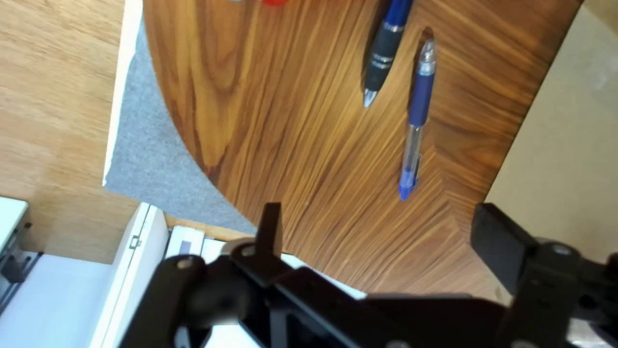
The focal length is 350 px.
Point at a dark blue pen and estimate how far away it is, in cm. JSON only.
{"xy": [384, 53], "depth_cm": 18.2}
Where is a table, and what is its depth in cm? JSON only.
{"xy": [299, 159], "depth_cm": 26.4}
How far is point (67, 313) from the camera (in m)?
2.122
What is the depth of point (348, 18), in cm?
18.0
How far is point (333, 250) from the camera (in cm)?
37.5
